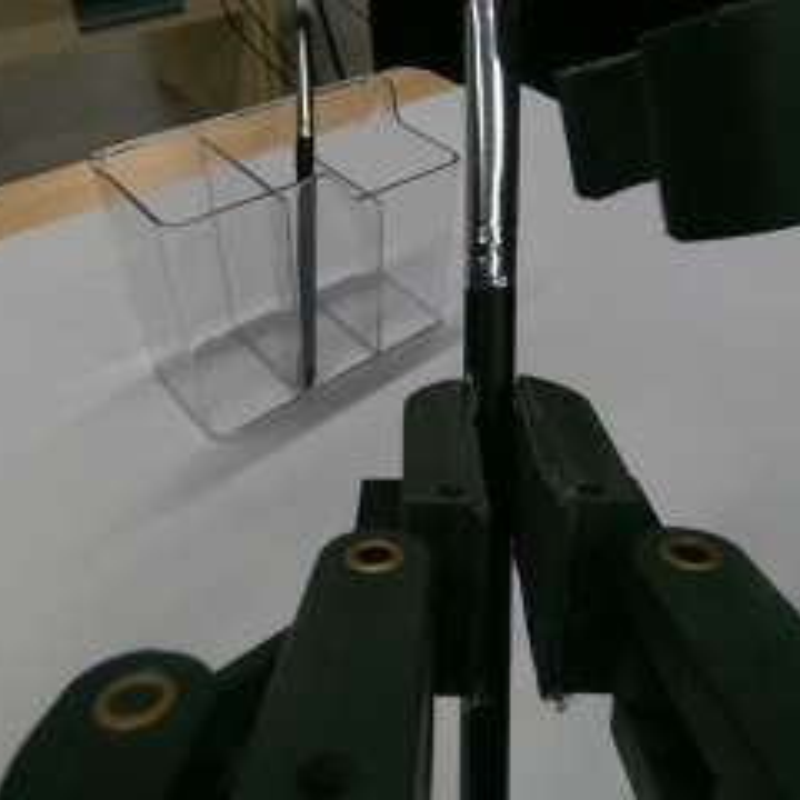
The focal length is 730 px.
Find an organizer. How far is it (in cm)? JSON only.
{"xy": [201, 191], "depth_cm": 28.0}
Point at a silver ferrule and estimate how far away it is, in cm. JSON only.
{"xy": [481, 198], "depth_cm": 8.7}
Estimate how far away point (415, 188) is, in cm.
28.0
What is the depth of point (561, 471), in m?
0.08
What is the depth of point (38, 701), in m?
0.22
